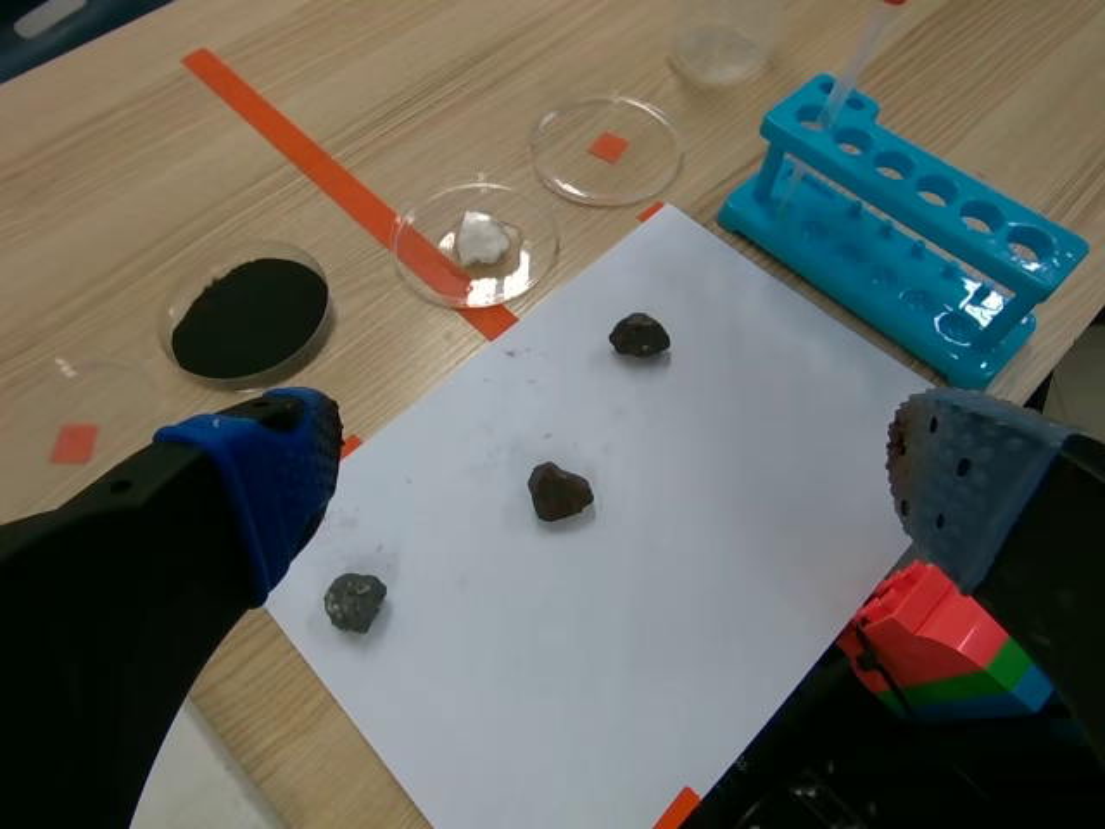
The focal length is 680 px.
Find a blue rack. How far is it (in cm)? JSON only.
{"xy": [950, 311], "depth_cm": 33.5}
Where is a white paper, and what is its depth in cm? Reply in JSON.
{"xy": [570, 672], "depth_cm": 27.2}
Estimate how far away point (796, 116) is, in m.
0.323
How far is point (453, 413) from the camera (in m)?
0.328
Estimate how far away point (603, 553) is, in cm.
29.5
